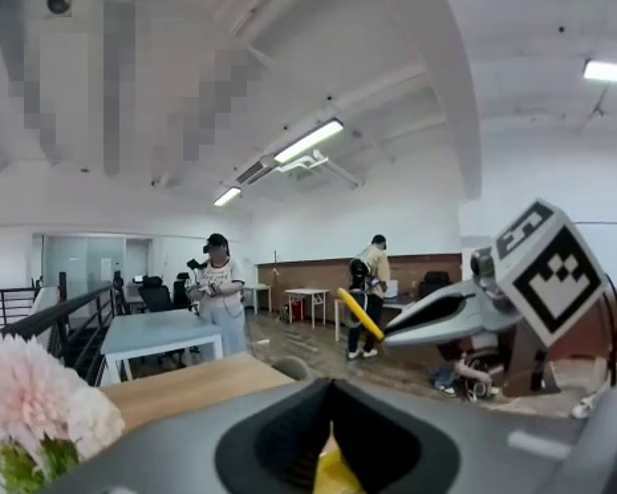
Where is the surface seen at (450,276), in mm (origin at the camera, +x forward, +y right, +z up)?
(2543, 2110, -389)

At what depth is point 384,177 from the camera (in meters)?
3.418

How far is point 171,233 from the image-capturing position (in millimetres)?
4881

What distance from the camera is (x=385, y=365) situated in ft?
6.702

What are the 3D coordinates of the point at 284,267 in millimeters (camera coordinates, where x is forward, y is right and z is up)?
(5100, -614, -518)

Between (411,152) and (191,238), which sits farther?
(191,238)

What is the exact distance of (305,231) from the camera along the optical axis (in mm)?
4613

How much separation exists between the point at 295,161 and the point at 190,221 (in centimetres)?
376.4

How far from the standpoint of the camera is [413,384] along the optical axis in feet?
5.149

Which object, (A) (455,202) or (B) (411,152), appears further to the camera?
(B) (411,152)

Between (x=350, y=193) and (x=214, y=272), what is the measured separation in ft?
9.761

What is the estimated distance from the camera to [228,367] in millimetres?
744

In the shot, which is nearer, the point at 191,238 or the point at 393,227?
the point at 393,227

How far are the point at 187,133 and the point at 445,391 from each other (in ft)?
15.823

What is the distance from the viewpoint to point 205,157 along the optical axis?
379.5cm

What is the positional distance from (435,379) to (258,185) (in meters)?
4.874

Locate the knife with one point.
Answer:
(361, 316)

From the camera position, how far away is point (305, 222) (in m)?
4.632
